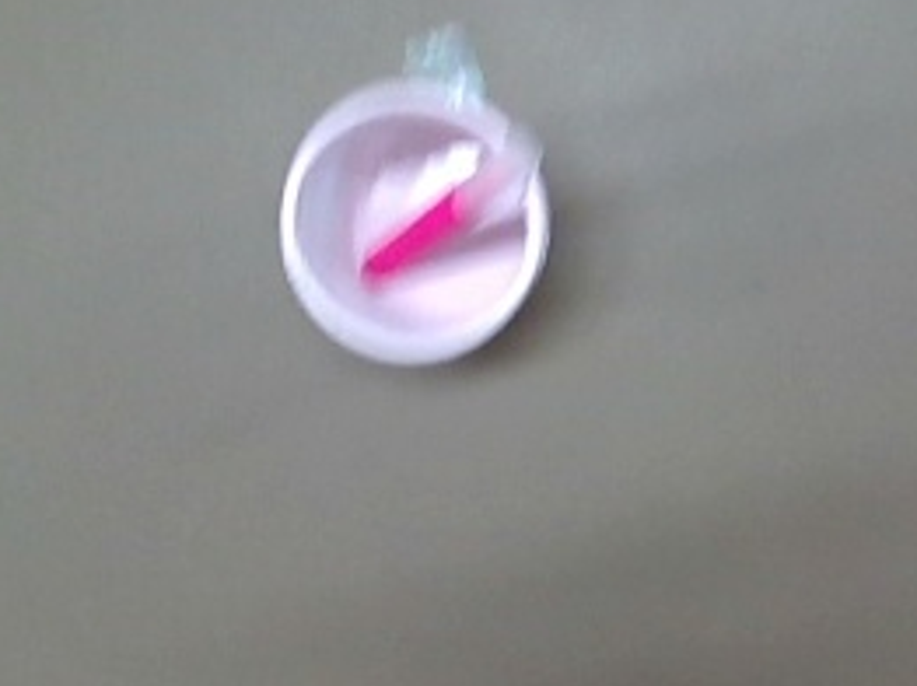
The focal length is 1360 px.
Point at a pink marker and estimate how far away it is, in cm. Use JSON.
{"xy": [491, 194], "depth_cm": 53.3}
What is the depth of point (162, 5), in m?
0.55
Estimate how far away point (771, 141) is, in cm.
54.6
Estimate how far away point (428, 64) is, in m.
0.55
